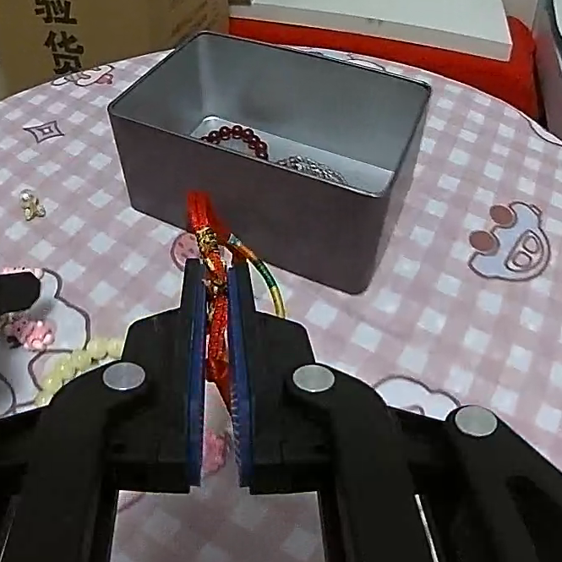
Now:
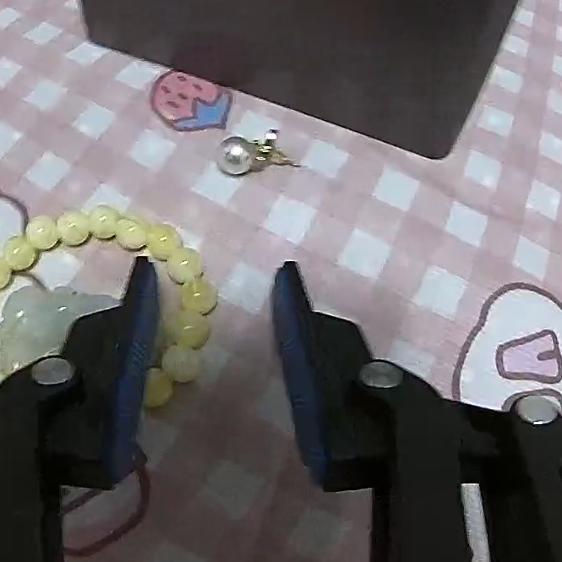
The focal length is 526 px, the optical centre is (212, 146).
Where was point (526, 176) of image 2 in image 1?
[421, 305]
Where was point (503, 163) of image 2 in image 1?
[404, 296]
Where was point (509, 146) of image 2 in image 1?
[411, 285]
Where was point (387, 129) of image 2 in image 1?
[320, 276]
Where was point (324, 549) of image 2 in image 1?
[251, 523]
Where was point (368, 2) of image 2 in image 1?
[296, 202]
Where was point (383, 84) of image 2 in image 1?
[312, 249]
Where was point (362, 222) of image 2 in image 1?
hidden
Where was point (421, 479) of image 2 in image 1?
on the gripper
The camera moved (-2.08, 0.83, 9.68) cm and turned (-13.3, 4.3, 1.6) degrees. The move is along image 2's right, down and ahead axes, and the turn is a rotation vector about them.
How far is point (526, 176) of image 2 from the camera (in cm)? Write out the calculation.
Match in image 1: (421, 305)
Lens distortion: too large to triangulate
Depth by eye ≈ 15.1 cm
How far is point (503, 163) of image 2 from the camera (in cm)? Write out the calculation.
Match in image 1: (404, 296)
Lens distortion: too large to triangulate
Depth by eye ≈ 15.5 cm
